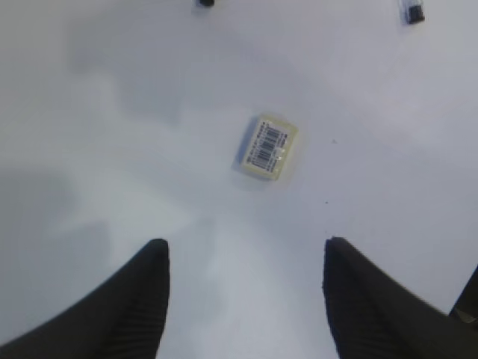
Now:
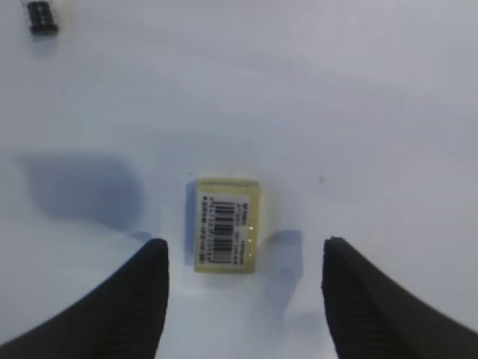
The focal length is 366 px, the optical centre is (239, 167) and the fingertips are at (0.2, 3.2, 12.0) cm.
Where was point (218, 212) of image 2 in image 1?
[268, 134]
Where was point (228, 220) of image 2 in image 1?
[272, 141]
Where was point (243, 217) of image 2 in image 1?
[282, 142]
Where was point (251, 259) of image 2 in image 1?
[278, 170]
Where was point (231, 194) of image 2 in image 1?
[279, 126]
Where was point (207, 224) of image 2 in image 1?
[259, 139]
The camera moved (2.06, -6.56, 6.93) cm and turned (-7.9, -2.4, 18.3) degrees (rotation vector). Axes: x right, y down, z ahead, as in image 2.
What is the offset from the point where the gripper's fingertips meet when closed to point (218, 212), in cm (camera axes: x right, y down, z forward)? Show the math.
Same point in image 1: (268, 134)
Lens distortion: small
With the camera's turn undone = (268, 134) rotated by (7.9, 2.4, -18.3) degrees = (264, 73)
Parallax in y = 73 - 212 = -139 px
Pixels from centre = 73 - 167 = -94 px
Depth = (focal length * move down - pixels from centre * move ahead) / parallax = (366 * (-6.56) - (-94) * 6.93) / (-139) = (-2400.96 - (-651.42)) / (-139) = -1749.54 / (-139) = 12.6 cm
Right of the camera = (x - centre x) * depth / focal length = (218 - 239) * 12.6 / 366 = -0.7 cm
Down from the camera = (y - centre y) * depth / focal length = (212 - 167) * 12.6 / 366 = 1.5 cm
Offset = (right, down, depth) - fingertips = (-0.7, 1.5, 12.6) - (0.2, 3.2, 12.0) = (-0.9, -1.7, 0.6) cm
Would the fingertips close on that exact spot? maybe
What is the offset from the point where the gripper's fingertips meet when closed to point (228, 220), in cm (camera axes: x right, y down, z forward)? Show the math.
Same point in image 1: (272, 141)
Lens distortion: small
With the camera's turn undone = (272, 141) rotated by (7.9, 2.4, -18.3) degrees = (270, 78)
Parallax in y = 78 - 220 = -142 px
Pixels from centre = 78 - 167 = -89 px
Depth = (focal length * move down - pixels from centre * move ahead) / parallax = (366 * (-6.56) - (-89) * 6.93) / (-142) = (-2400.96 - (-616.77)) / (-142) = -1784.19 / (-142) = 12.6 cm
Right of the camera = (x - centre x) * depth / focal length = (228 - 239) * 12.6 / 366 = -0.4 cm
Down from the camera = (y - centre y) * depth / focal length = (220 - 167) * 12.6 / 366 = 1.8 cm
Offset = (right, down, depth) - fingertips = (-0.4, 1.8, 12.6) - (0.2, 3.2, 12.0) = (-0.6, -1.4, 0.6) cm
Would the fingertips close on that exact spot? maybe
